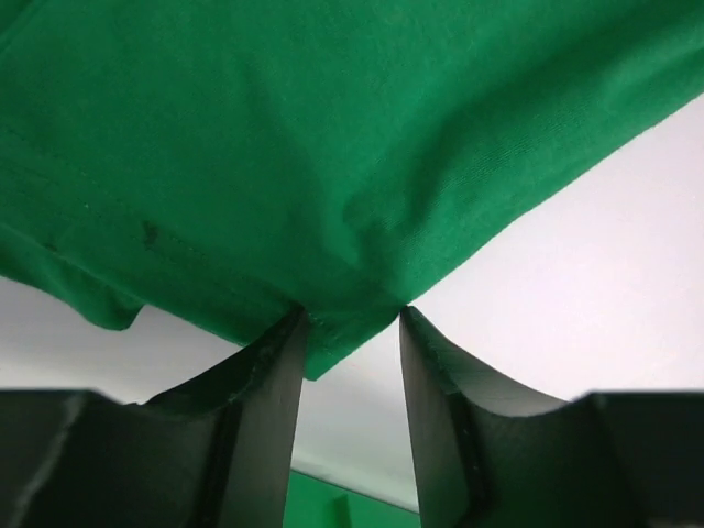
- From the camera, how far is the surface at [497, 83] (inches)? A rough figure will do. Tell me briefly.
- The surface at [497, 83] appears at a camera distance of 4 inches.
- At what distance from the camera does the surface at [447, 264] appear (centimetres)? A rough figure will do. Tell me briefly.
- The surface at [447, 264] has a depth from the camera of 14 centimetres.
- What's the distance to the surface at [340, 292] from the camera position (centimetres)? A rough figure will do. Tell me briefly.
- The camera sees the surface at [340, 292] at a depth of 14 centimetres.
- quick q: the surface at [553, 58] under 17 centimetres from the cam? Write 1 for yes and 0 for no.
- 1
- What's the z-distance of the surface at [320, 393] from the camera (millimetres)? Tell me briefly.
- From the viewpoint of this photo, the surface at [320, 393] is 185 millimetres away.
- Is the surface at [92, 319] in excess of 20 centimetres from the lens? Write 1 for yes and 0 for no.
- 0
